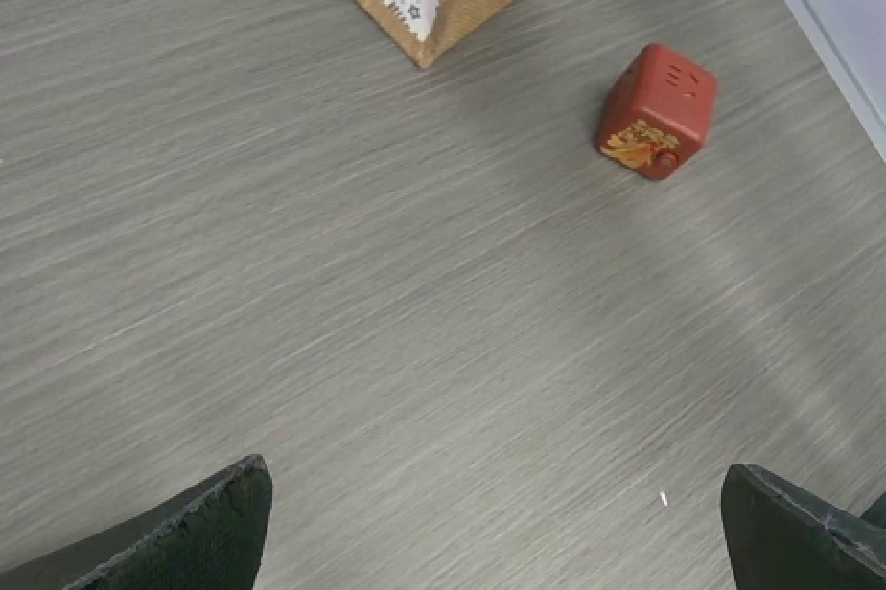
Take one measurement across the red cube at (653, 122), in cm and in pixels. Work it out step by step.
Physical span ~ 7.6 cm
Edges: (628, 167), (688, 60)
Span in pixels = sqrt((688 - 628)**2 + (167 - 60)**2) = 123 px
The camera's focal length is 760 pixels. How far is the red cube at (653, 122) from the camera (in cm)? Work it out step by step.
Distance from the camera = focal length * physical span / span in pixels = 760 * 7.6 / 123 = 47.0 cm
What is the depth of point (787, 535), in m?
0.117
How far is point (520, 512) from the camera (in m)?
0.429
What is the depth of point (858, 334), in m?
0.564
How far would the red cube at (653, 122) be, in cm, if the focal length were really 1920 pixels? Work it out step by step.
Distance from the camera = focal length * physical span / span in pixels = 1920 * 7.6 / 123 = 118.6 cm
